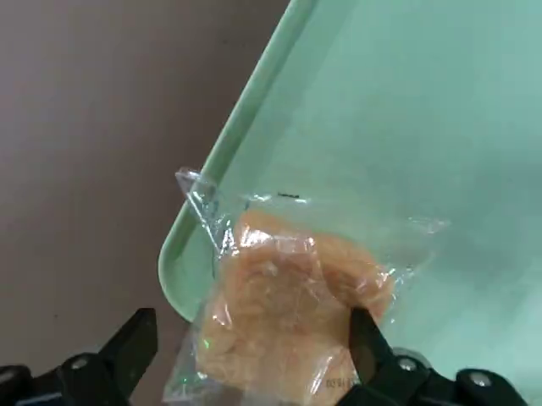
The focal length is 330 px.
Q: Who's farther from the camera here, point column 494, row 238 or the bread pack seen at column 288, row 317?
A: Point column 494, row 238 lies farther out.
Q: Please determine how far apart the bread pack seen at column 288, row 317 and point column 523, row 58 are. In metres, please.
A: About 0.163 metres apart.
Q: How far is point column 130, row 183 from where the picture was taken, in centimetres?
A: It's roughly 17.8 centimetres from the lens.
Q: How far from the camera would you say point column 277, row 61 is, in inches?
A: Maybe 6.2 inches.
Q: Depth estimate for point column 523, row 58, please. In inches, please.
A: It's about 6.1 inches away.
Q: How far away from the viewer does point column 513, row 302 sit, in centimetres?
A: 17.6 centimetres.
